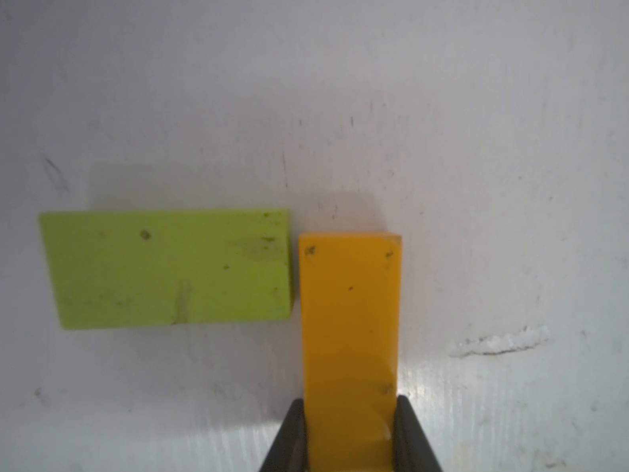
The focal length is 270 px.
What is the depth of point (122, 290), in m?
0.07
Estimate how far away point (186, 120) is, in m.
0.08
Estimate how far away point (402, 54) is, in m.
0.08
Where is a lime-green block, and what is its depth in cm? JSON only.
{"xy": [139, 267], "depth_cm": 6.8}
